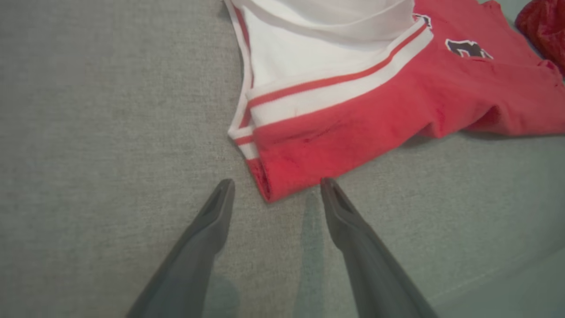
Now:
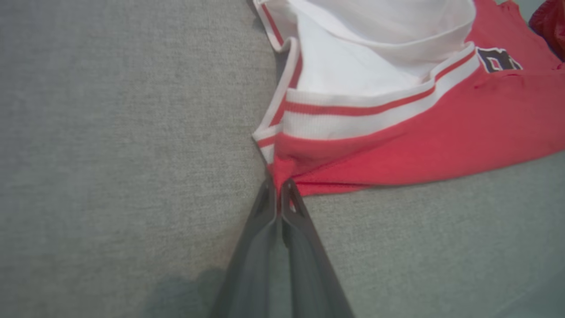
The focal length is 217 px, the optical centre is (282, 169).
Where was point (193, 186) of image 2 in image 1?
[145, 144]
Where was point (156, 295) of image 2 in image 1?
[102, 235]
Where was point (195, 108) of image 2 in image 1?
[155, 79]
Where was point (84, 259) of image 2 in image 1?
[41, 199]
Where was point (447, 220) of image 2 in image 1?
[399, 194]
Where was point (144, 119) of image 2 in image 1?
[107, 86]
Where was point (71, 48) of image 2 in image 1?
[50, 25]
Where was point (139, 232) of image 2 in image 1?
[92, 180]
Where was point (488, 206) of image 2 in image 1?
[446, 186]
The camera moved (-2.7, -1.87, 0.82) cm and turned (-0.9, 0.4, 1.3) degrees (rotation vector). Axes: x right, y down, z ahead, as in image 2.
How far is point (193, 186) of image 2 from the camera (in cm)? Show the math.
Same point in image 1: (145, 144)
Lens distortion: small
With the camera's turn undone = (145, 144) rotated by (0.9, -0.4, -1.3) degrees = (142, 144)
Disparity in x = 142 - 193 = -51 px
Pixels from centre = 142 - 282 = -140 px
Depth = (focal length × move right - pixels from centre × move ahead) / disparity = (217 × (-2.7) - (-140) × 0.82) / (-51) = (-585.9 - (-114.8)) / (-51) = -471.1 / (-51) = 9.2 cm
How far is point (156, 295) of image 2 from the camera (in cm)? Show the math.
Same point in image 1: (102, 235)
Lens distortion: too large to triangulate
Estimated depth ≈ 7.6 cm
